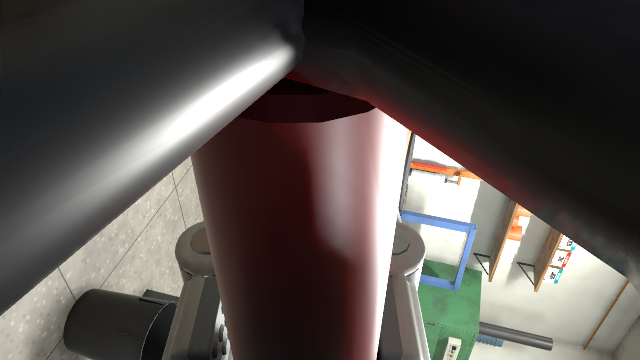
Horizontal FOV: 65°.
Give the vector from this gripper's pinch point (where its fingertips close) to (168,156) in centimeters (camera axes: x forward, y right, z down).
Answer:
(-9.5, -0.4, -0.2)

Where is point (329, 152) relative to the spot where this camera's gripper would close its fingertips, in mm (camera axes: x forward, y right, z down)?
(-80, 4, -3)

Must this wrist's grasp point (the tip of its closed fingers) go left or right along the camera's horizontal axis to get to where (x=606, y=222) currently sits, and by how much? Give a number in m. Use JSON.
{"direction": "right", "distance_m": 0.016}

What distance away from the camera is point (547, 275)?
3.686 meters

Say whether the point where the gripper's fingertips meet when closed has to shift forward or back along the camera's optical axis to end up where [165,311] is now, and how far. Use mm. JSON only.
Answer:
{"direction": "forward", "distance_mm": 1509}

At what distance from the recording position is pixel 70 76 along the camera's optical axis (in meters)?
0.020

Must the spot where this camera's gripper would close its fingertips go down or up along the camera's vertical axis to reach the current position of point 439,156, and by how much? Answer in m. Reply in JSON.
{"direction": "up", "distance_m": 0.164}

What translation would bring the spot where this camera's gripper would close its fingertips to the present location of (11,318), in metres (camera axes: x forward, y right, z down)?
(1.158, -0.777, 0.350)

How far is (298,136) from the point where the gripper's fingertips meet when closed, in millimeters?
82

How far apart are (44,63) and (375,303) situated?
0.155ft

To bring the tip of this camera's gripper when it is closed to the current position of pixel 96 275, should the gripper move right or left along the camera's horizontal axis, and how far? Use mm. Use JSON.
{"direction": "left", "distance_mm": 701}

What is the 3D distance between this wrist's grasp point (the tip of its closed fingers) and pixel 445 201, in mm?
3742

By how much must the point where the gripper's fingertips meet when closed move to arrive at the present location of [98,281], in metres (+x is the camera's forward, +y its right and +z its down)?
(1.488, -0.701, 0.322)

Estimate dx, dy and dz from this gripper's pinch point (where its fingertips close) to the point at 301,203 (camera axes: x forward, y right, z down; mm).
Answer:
(-77, 2, 1)

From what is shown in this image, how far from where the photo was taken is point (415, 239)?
0.095 m

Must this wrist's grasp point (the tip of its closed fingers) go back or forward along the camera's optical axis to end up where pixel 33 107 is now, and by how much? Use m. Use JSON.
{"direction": "back", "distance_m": 0.101}

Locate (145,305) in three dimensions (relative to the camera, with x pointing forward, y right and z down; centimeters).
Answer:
(149.5, -51.6, 37.1)

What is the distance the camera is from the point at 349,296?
0.054 metres
